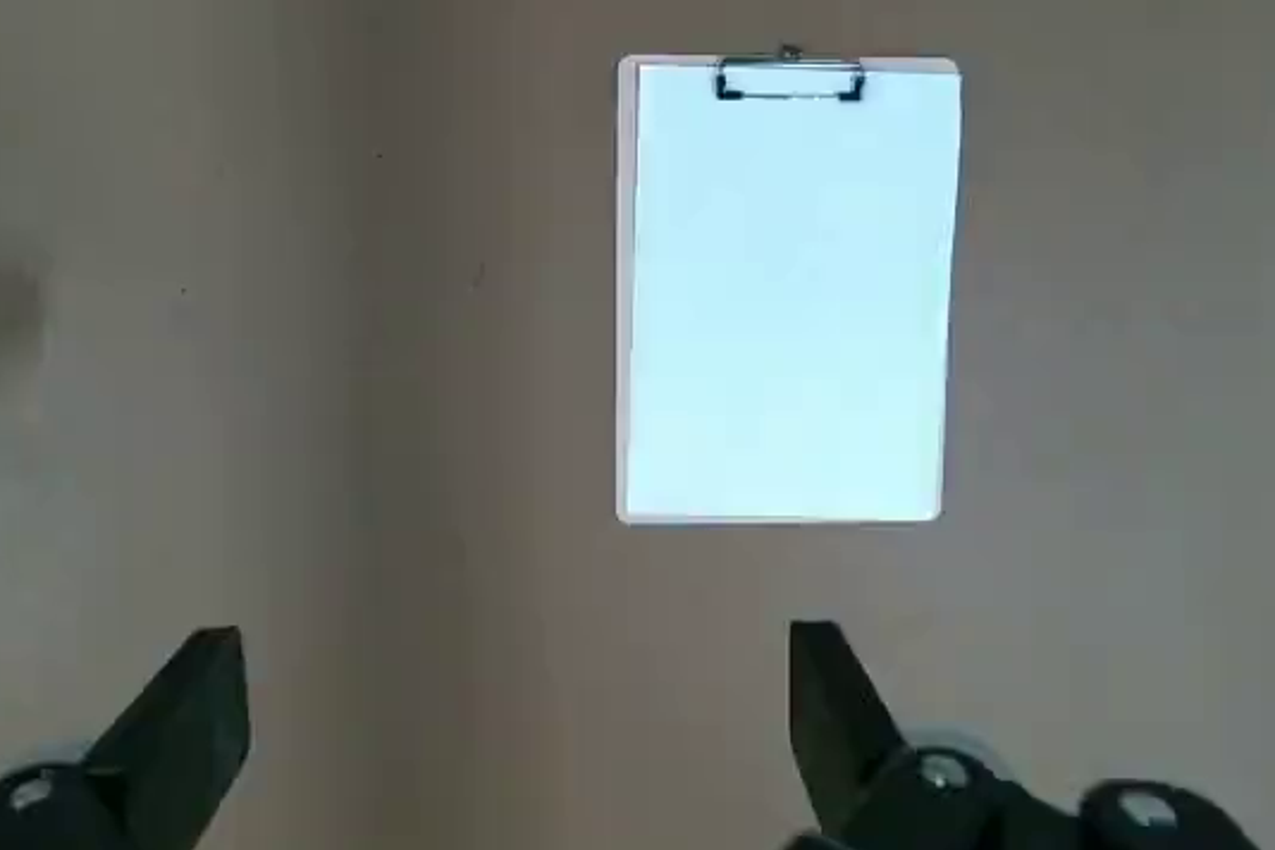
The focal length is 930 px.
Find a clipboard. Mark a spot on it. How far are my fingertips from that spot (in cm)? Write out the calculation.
Where the fingertips would meet: at (525, 629), depth ≈ 15.6 cm
Clipboard: at (789, 182), depth ≈ 60.4 cm
Ahead = object depth − fingertip depth = 60.4 − 15.6 = 44.8 cm
Right of the fingertips ≈ 14.8 cm
Down from the fingertips ≈ -13.5 cm
Total distance = √(ahead² + right² + down²) = √(44.8² + 14.8² + (-13.5)²) = 49.1 cm
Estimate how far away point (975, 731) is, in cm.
64.0
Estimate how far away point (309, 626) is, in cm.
62.5
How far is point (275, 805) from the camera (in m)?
0.634
